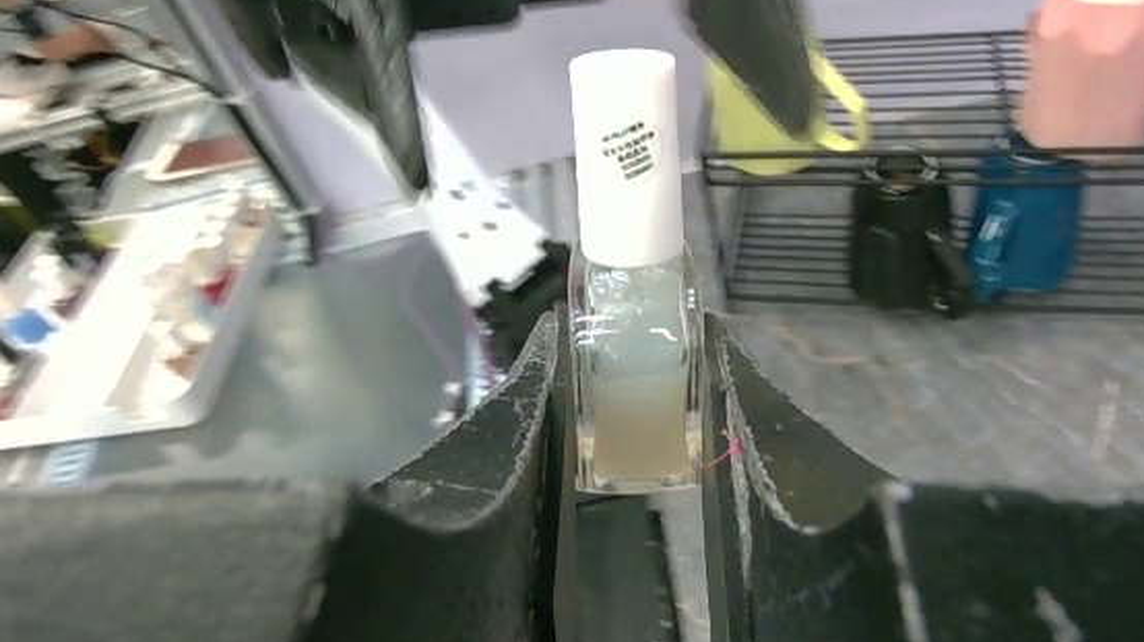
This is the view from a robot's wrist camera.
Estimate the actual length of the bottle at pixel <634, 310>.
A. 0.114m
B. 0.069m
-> B
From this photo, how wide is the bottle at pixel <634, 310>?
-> 0.019m
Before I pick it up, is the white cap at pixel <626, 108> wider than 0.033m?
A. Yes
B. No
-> B
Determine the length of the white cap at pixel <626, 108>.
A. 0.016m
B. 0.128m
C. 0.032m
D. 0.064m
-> C
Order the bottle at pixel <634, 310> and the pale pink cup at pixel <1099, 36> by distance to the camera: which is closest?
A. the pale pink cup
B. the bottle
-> B
